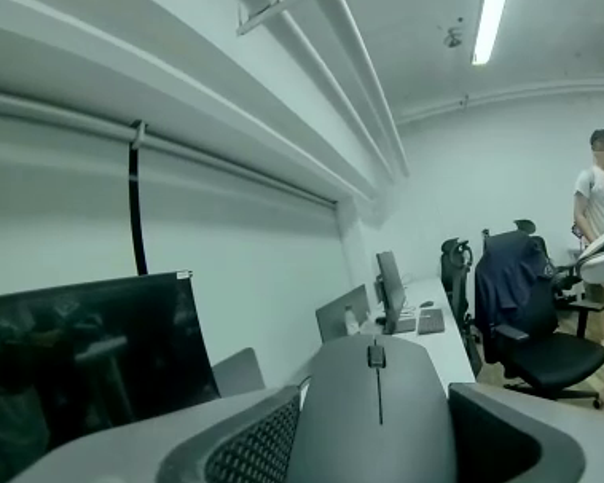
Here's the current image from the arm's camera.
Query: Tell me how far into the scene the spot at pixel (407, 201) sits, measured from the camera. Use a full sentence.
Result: The distance from the camera to the spot at pixel (407, 201) comes out to 289 cm.
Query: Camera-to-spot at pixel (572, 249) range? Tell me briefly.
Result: The spot at pixel (572, 249) sits 173 cm from the camera.
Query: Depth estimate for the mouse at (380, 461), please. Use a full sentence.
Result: The range from the camera to the mouse at (380, 461) is 5 cm.
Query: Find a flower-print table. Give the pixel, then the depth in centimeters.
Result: There isn't a flower-print table in this view.
